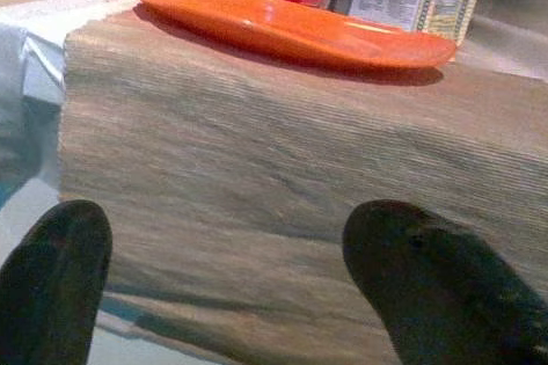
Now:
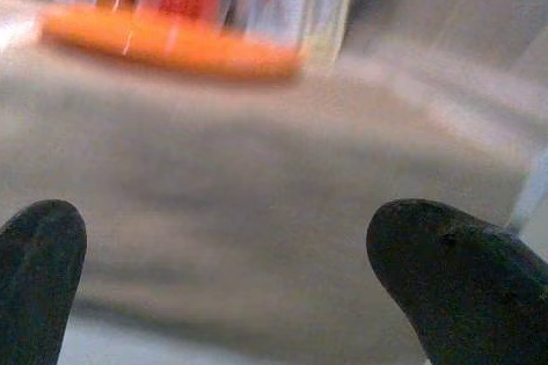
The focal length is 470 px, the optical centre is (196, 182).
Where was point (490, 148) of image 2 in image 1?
out of view
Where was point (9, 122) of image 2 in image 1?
[108, 108]
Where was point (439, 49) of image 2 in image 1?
out of view
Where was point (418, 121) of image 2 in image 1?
out of view
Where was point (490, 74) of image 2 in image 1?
out of view
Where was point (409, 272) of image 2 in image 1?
on the gripper
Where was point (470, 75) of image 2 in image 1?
out of view
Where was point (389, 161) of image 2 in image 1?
out of view
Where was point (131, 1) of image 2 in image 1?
out of view
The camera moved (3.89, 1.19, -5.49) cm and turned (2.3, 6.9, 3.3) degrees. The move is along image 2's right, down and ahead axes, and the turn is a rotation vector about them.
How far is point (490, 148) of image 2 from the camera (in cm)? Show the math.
In image 1: out of view, so can't triangulate
Depth by eye ~ 28.8 cm
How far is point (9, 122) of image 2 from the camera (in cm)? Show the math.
In image 1: (108, 108)
Lens distortion: small
With the camera's turn undone = (108, 108) rotated by (-2.3, -6.9, -3.3) degrees = (45, 132)
Parallax in x = 45 - 9 = 36 px
Pixels from centre = 45 - 196 = -151 px
Depth = (focal length * move right - pixels from centre * move ahead) / parallax = (470 * 3.89 - (-151) * (-5.49)) / 36 = (1828.3 - 828.99) / 36 = 999.31 / 36 = 27.8 cm
